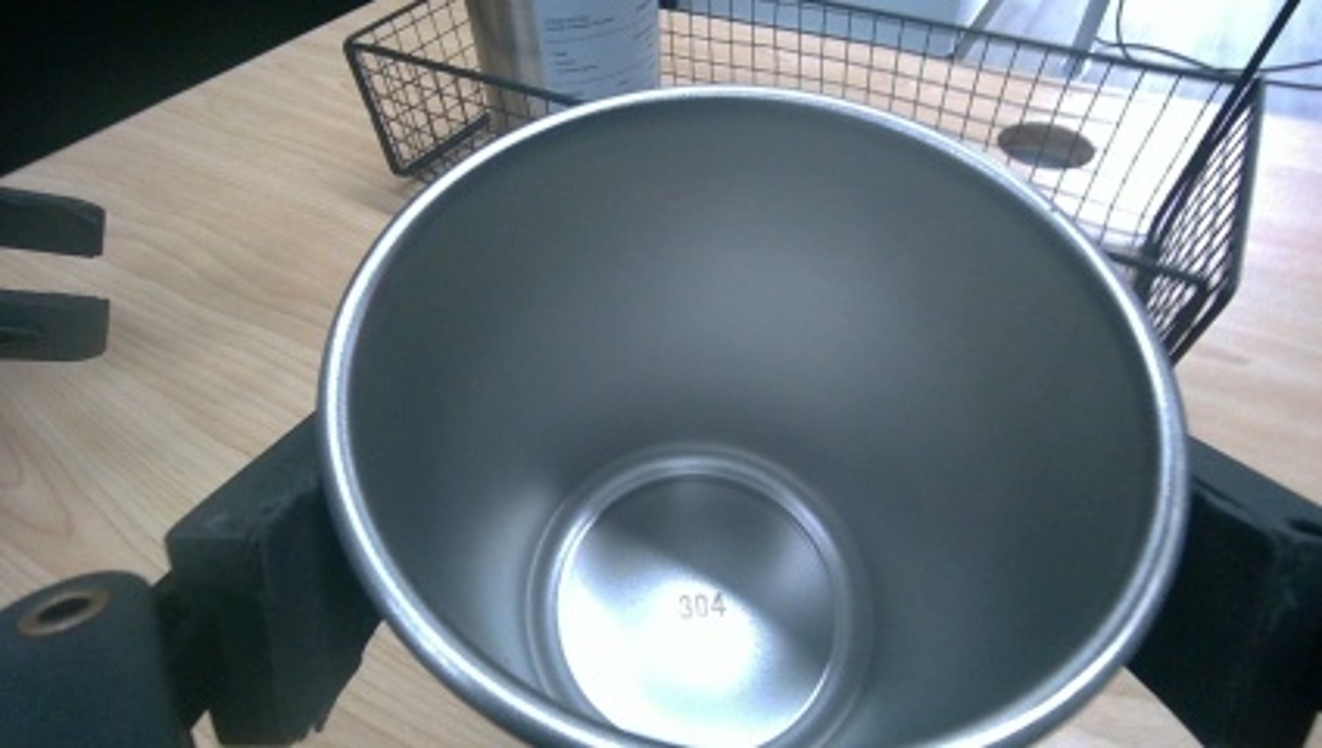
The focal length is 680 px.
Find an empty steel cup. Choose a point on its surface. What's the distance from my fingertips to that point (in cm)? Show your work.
Where the fingertips would meet: at (713, 413), depth: about 11.2 cm
Empty steel cup: at (749, 388), depth: about 11.5 cm
Forward = object depth - fingertip depth = 11.5 - 11.2 = 0.3 cm
Right of the fingertips: about 0.6 cm
Down from the fingertips: about -0.4 cm
Distance = sqrt(forward^2 + right^2 + down^2) = sqrt(0.3^2 + 0.6^2 + (-0.4)^2) = 0.8 cm
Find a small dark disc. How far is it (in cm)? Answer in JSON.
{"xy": [1042, 148], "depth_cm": 37.4}
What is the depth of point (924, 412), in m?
0.10
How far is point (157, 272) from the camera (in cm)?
34.9
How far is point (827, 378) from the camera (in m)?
0.11
